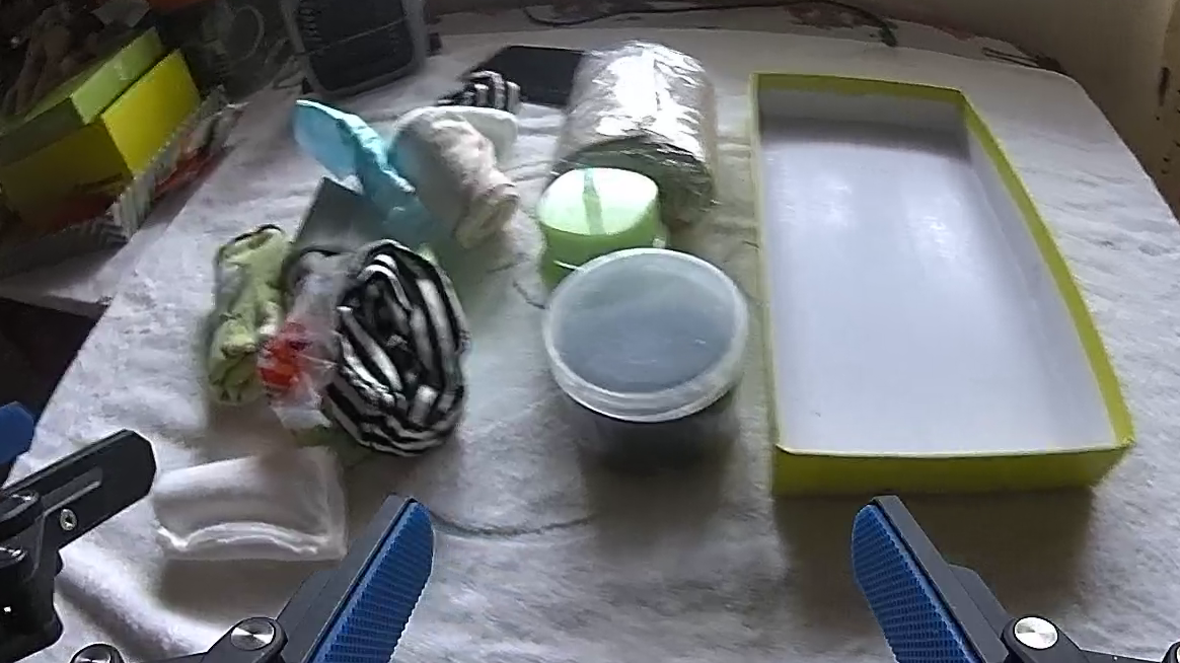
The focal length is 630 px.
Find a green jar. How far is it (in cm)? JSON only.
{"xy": [601, 217], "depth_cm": 25.1}
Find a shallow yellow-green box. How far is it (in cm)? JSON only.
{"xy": [920, 268], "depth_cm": 29.6}
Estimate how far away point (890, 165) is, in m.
0.353
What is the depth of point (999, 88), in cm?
43.1
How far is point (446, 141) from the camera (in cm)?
30.3
